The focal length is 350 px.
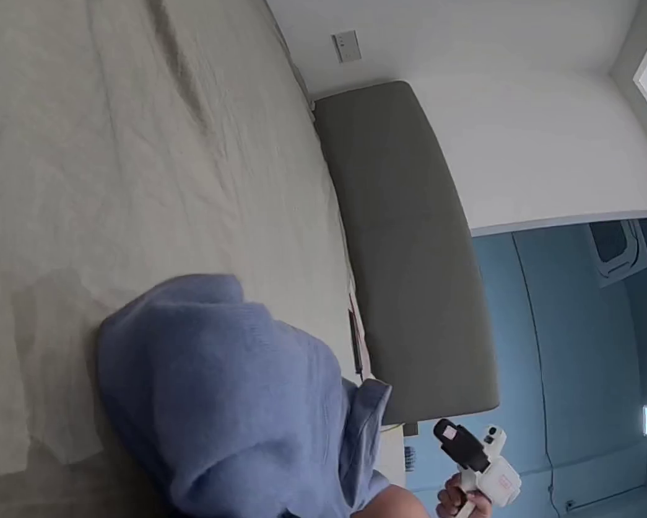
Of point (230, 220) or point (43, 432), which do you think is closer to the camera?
point (43, 432)

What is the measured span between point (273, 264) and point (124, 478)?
0.21 metres

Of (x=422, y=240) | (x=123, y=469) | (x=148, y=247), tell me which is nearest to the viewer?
(x=123, y=469)

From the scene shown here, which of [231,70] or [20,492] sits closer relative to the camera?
[20,492]

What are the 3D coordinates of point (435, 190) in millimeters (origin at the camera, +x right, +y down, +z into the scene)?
(453, -285, 1396)

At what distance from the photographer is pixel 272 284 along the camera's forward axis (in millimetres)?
255

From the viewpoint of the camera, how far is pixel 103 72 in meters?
0.10

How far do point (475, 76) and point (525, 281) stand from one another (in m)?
4.15

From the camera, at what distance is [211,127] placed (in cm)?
20.3

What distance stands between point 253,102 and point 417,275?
3.465ft

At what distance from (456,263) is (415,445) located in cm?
450.5

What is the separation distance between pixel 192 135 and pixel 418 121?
1.54 meters

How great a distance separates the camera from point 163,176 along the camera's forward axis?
0.432 feet

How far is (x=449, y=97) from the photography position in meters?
1.61

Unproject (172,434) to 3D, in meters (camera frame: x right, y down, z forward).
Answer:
(-0.034, 0.040, 0.067)

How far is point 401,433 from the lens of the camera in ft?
4.10

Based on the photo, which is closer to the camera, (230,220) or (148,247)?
(148,247)

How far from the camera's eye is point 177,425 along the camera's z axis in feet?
0.22

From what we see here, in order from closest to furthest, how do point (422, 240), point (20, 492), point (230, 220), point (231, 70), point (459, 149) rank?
1. point (20, 492)
2. point (230, 220)
3. point (231, 70)
4. point (422, 240)
5. point (459, 149)

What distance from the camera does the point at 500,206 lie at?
141.2 cm

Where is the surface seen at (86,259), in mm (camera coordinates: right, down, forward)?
(-63, -3, 81)

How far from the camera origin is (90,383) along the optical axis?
71 mm

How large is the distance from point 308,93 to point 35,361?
1785 mm
